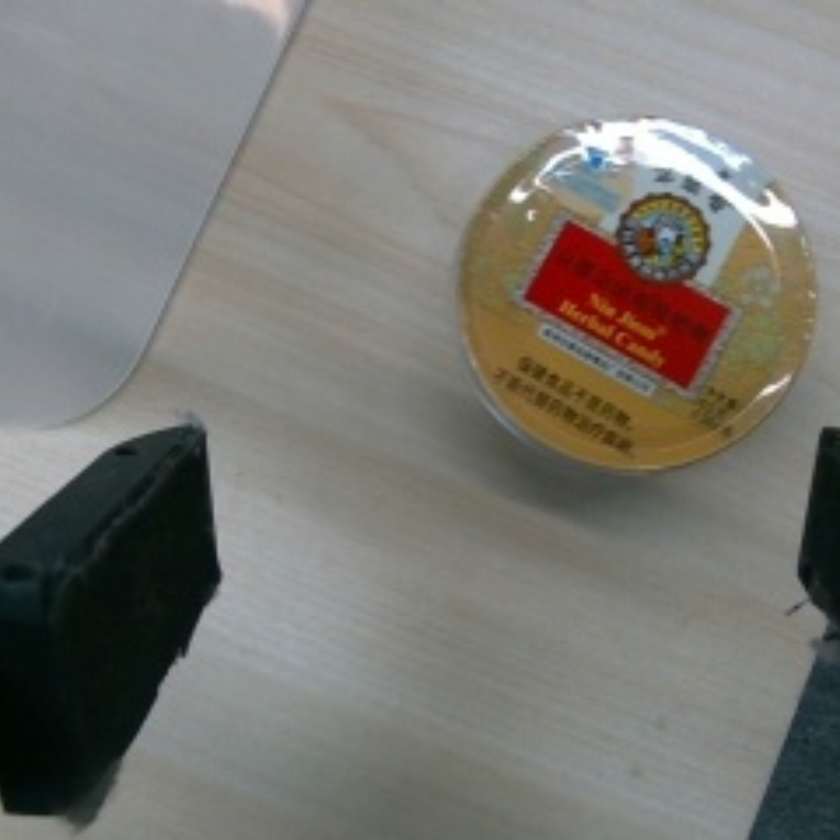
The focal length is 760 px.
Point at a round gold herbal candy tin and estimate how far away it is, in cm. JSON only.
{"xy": [638, 271], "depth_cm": 14.7}
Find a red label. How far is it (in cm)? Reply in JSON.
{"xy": [659, 323], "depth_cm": 14.7}
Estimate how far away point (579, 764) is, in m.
0.165
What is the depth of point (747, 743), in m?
0.165
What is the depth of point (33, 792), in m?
0.067
